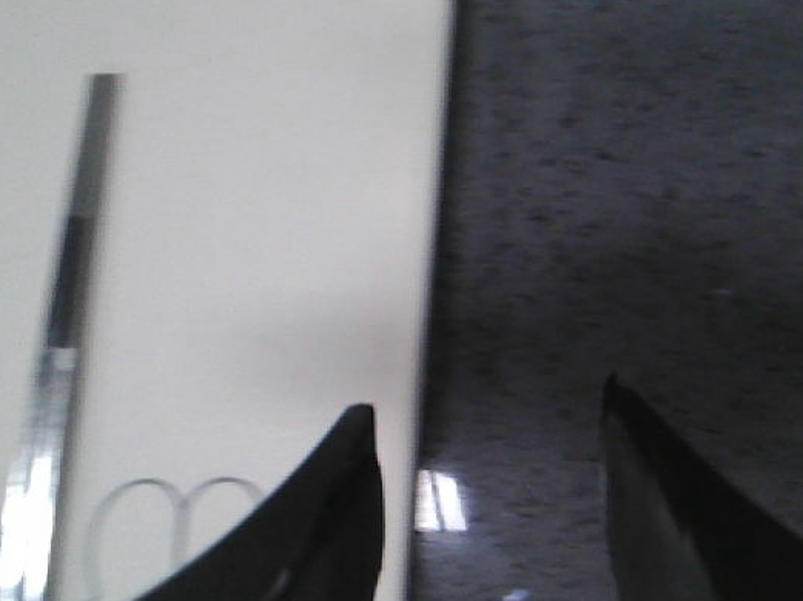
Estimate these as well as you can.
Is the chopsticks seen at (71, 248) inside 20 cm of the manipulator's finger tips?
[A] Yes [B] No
[A]
